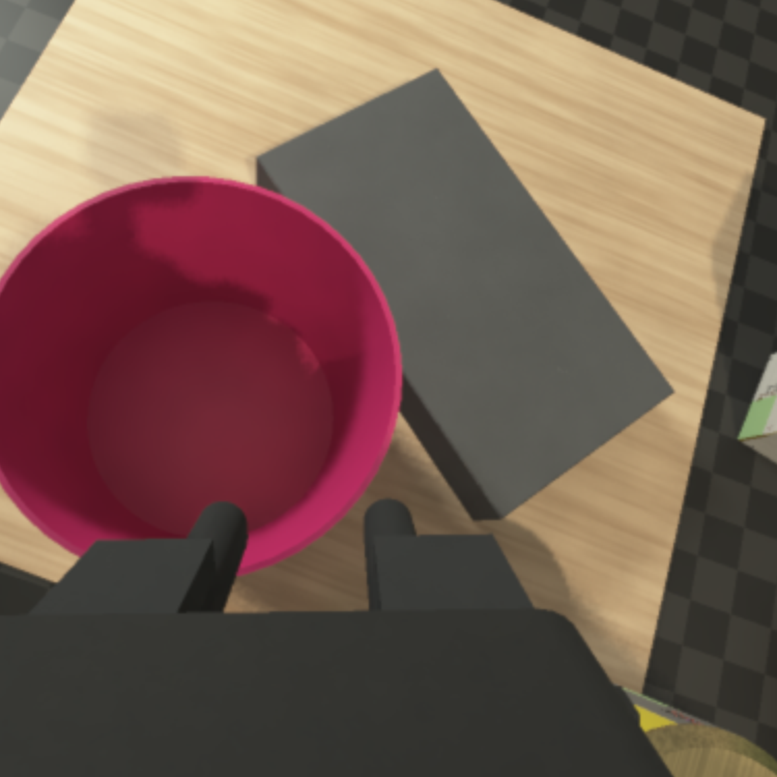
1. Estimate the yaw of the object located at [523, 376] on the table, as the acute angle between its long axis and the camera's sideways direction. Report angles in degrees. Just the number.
55
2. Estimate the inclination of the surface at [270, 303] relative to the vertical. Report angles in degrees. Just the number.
10
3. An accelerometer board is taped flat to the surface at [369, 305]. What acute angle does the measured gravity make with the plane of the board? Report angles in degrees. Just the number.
5
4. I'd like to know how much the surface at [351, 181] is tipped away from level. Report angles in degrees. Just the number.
0
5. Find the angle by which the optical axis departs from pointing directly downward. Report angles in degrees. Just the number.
19
